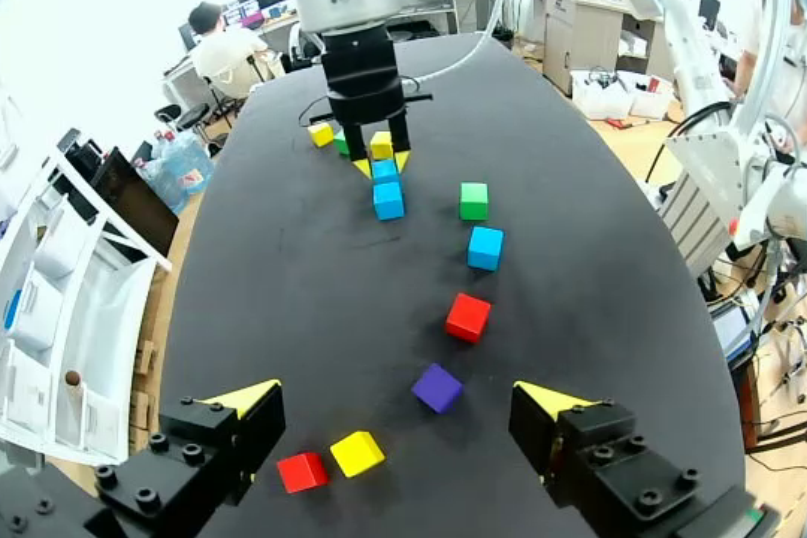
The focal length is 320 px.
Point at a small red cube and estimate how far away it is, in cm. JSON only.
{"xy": [468, 313], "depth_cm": 26.4}
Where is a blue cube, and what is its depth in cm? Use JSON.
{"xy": [486, 242], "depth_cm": 29.7}
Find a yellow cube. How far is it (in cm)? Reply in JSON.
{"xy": [356, 452], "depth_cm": 21.9}
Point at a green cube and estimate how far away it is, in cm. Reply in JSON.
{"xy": [472, 190], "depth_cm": 33.3}
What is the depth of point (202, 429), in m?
0.060
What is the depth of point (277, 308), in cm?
33.6
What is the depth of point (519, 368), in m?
0.258
